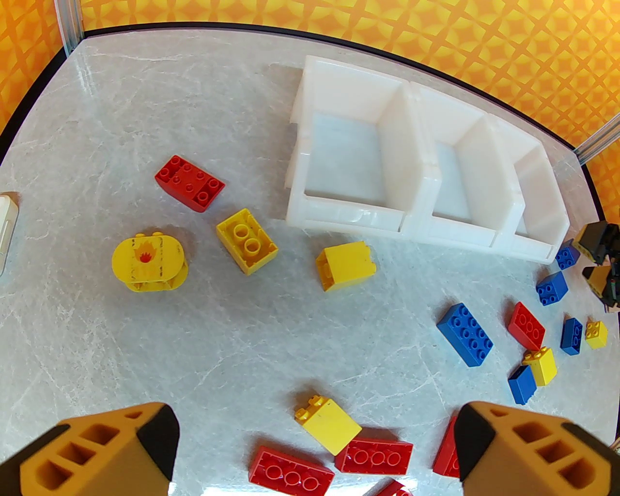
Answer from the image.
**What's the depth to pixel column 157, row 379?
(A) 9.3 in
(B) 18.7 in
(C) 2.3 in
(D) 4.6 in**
(A) 9.3 in

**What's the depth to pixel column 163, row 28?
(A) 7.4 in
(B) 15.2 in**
(B) 15.2 in

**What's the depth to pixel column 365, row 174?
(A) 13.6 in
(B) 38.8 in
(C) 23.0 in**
(A) 13.6 in

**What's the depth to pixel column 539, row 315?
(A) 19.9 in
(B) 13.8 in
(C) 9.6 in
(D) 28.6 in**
(B) 13.8 in

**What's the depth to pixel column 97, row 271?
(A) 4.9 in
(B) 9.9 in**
(B) 9.9 in

